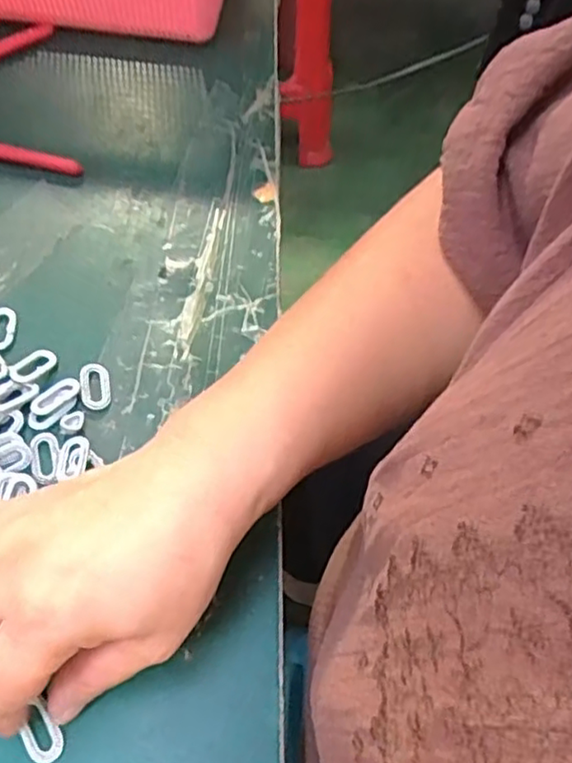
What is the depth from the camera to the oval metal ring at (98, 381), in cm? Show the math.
Edge pixels: (93, 363), (97, 411)
True span parallel to the image plane ≈ 2.4 cm
Span in pixels = sqrt((97 - 93)^2 + (411 - 363)^2) = 48 px
Focal length ≈ 660 px
Distance from the camera = focal length * true span / span in pixels = 660 * 2.4 / 48 = 33.0 cm
